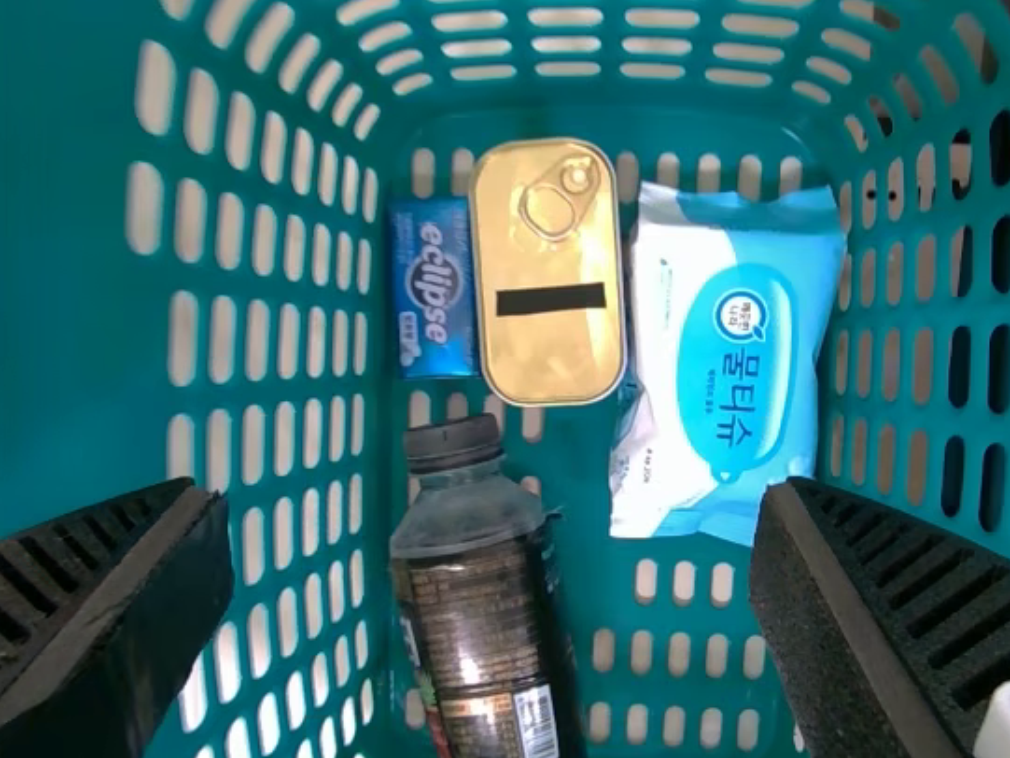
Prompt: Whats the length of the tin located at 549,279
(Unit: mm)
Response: Around 101 millimeters long.

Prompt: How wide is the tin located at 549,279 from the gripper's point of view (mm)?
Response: My estimate is 57 millimeters.

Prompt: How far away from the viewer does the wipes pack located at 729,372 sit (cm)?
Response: Approximately 28.0 centimeters.

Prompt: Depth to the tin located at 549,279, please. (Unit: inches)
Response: I'd estimate 11.2 inches.

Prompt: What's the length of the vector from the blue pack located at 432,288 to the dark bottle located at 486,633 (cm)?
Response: Just about 14.5 centimeters.

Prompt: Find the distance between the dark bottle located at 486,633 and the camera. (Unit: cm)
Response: Depth: 28.2 centimeters.

